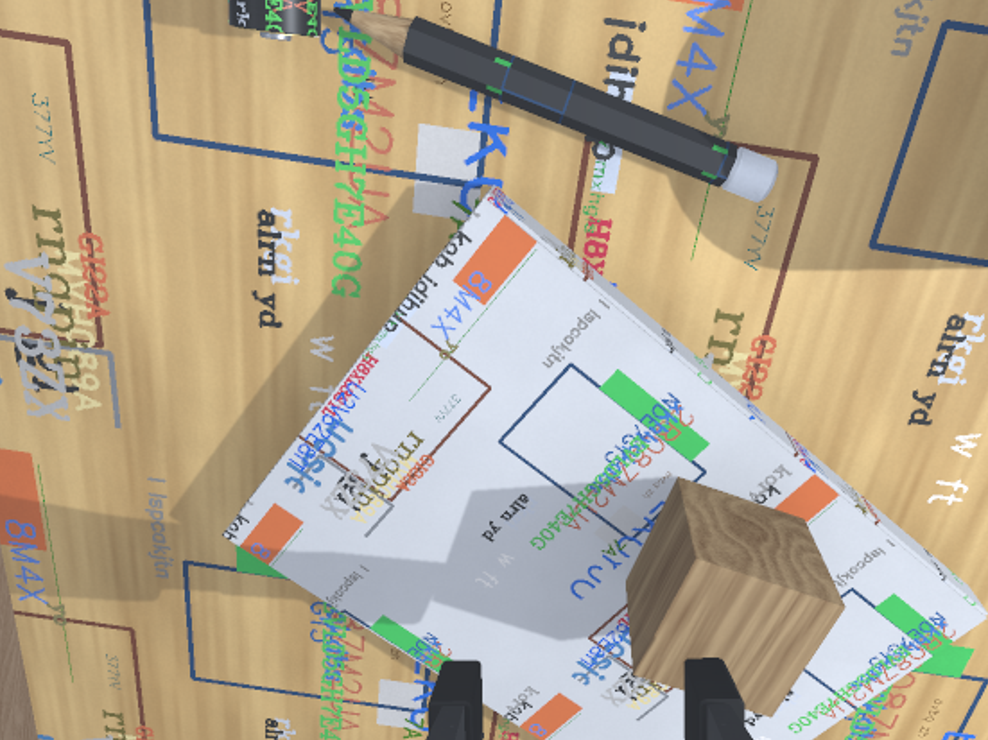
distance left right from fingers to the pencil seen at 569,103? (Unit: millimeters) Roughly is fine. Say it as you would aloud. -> Left three millimetres
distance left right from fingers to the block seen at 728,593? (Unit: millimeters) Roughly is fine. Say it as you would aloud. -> Right thirty-two millimetres
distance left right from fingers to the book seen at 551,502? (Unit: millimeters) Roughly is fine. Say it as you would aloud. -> Left seven millimetres
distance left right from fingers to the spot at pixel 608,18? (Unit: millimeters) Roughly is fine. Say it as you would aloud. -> Right five millimetres
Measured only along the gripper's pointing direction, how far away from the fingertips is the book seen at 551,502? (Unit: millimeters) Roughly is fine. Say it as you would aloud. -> Thirty-nine millimetres
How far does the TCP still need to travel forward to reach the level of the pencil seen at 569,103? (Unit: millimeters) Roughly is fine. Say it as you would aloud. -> Twelve millimetres
